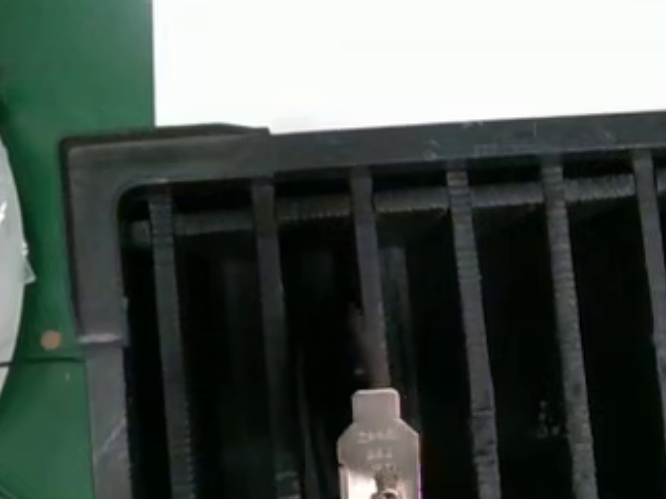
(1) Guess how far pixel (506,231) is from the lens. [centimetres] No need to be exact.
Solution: 36
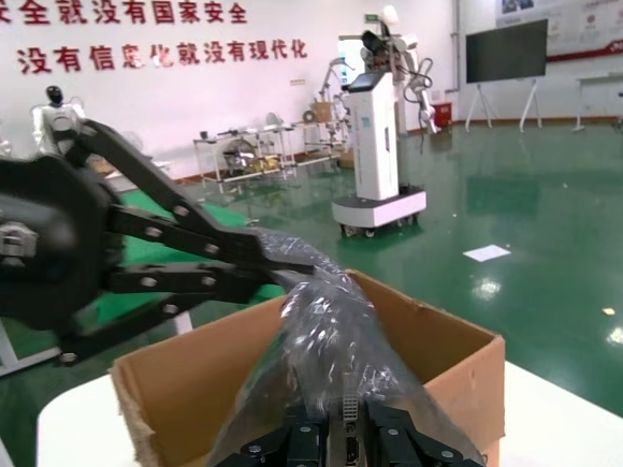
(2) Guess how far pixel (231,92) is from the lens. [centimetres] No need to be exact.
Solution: 585
